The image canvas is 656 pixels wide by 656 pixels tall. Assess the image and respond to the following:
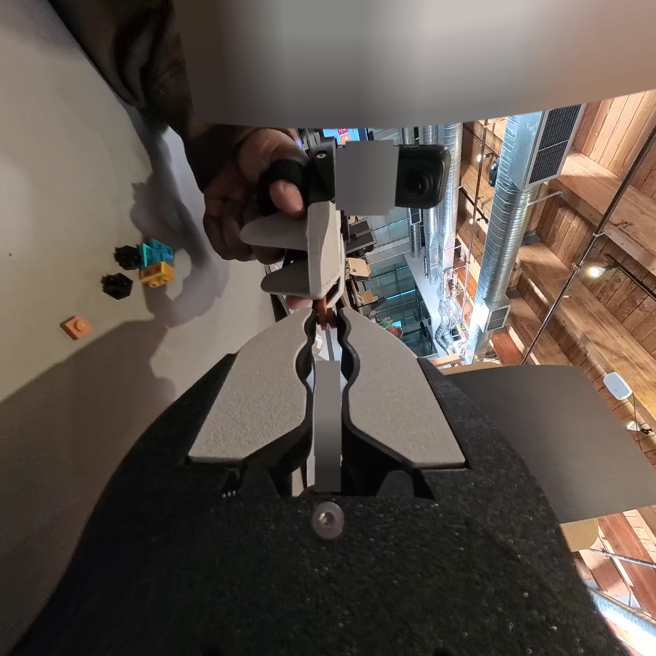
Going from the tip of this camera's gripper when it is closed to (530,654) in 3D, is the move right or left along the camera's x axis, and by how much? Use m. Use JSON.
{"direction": "right", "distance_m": 0.028}

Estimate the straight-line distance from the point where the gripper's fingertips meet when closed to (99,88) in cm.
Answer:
21.0

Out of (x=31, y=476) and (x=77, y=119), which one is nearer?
(x=31, y=476)

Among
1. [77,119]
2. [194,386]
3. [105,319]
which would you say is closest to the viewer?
[194,386]

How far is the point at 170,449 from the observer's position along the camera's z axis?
0.07m

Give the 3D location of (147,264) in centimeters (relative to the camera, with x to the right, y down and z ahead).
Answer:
(-10.9, -3.8, 16.7)

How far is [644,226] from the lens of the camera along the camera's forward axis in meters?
2.24

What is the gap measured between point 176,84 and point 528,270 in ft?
14.86

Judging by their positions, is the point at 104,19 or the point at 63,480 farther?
the point at 104,19

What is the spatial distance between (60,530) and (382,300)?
4.94 metres

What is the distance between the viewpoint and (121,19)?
0.17 m

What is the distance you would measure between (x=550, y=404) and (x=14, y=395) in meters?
0.78

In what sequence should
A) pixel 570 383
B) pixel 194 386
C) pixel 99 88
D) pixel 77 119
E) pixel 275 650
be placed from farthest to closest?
pixel 570 383
pixel 99 88
pixel 77 119
pixel 194 386
pixel 275 650

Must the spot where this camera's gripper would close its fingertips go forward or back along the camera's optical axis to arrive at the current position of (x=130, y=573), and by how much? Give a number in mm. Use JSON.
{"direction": "back", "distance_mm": 102}

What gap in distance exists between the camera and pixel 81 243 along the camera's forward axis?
134 mm

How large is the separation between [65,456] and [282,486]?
16.2 cm

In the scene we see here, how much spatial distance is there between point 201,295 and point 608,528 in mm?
6020

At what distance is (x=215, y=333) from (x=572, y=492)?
25.66 inches

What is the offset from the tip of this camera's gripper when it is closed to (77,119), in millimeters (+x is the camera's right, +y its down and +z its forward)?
(-140, -109, 10)

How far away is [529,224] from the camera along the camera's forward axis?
12.356 feet

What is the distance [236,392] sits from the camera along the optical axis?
0.08 meters

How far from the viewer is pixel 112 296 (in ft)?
0.47

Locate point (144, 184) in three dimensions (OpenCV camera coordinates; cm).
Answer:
(-12.8, -10.0, 19.2)

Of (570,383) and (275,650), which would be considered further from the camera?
(570,383)

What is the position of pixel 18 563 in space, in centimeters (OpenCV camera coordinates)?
(-9.5, 7.2, 8.4)

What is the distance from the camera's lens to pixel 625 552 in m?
3.58

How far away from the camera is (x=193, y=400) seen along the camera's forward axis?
0.08m
